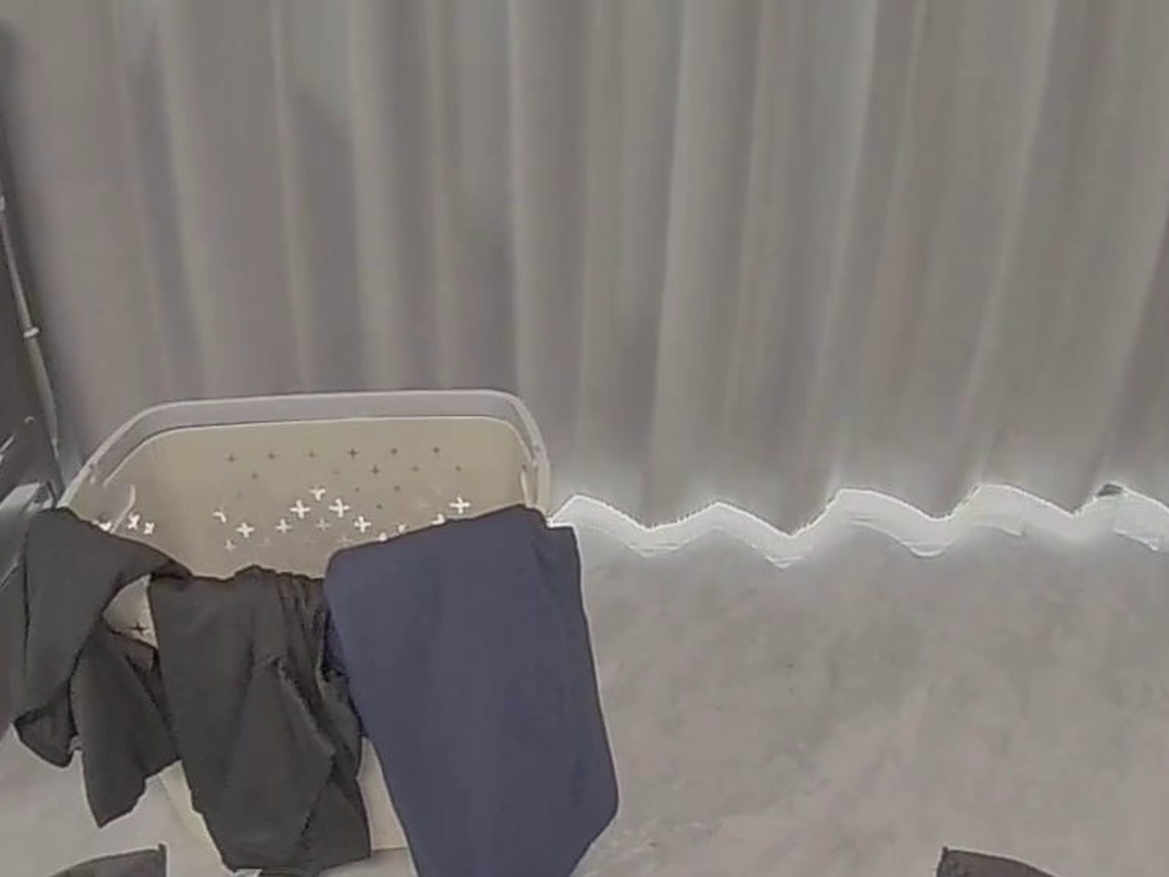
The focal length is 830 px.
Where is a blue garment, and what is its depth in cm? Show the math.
Location: (459, 628)
Endpoints: (377, 751), (597, 697)
Span in pixels = √((597 − 377)² + (751 − 697)²) = 227 px
Physical span ≈ 16.1 cm
Distance from the camera = focal length × physical span / span in pixels = 830 × 16.1 / 227 = 58.9 cm
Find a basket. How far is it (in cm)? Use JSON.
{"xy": [227, 485], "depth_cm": 78.9}
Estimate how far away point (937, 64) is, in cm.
90.4
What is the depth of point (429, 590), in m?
0.547
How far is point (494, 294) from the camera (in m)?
1.021
